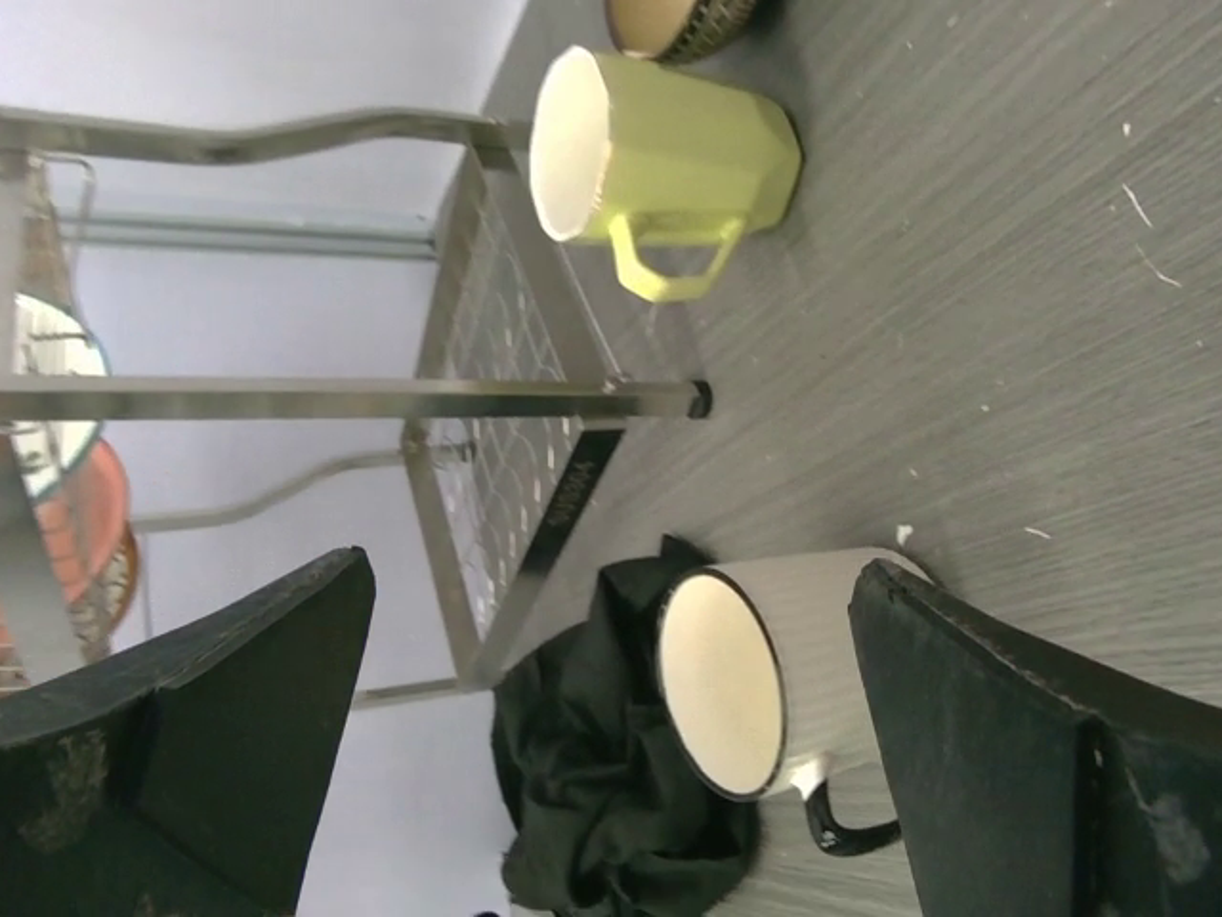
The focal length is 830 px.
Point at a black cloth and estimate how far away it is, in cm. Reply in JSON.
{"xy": [636, 845], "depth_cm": 44.2}
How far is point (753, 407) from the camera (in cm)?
44.4
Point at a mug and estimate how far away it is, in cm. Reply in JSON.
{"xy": [665, 153], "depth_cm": 34.7}
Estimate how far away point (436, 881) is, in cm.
85.0
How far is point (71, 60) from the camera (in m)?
0.69
